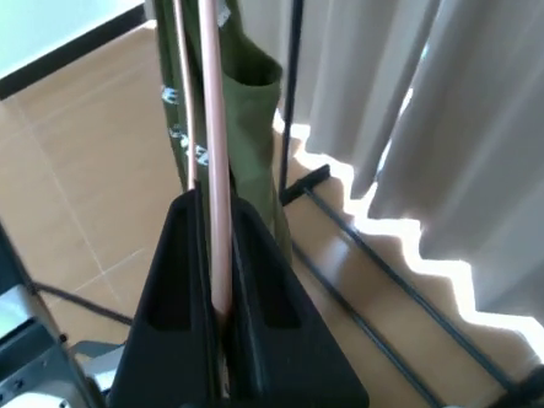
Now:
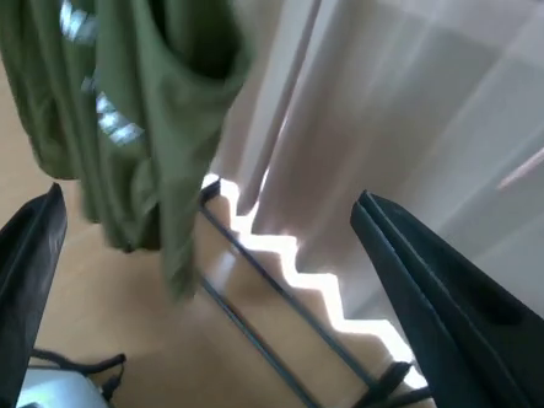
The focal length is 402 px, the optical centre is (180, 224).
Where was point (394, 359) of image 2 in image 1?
[542, 361]
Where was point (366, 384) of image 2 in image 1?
[503, 385]
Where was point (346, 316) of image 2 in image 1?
[480, 307]
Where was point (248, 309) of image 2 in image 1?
[362, 299]
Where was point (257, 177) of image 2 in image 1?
[374, 157]
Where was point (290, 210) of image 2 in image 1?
[414, 192]
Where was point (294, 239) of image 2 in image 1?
[417, 222]
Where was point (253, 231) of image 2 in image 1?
[369, 215]
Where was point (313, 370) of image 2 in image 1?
[437, 365]
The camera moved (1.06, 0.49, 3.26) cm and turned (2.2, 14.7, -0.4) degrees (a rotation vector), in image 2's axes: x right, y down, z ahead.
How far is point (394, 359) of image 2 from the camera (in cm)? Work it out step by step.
Same point in image 1: (542, 361)
Lens distortion: too large to triangulate
Depth ≈ 103.7 cm
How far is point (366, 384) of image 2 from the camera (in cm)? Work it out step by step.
Same point in image 1: (503, 385)
Lens distortion: too large to triangulate
Depth ≈ 100.8 cm
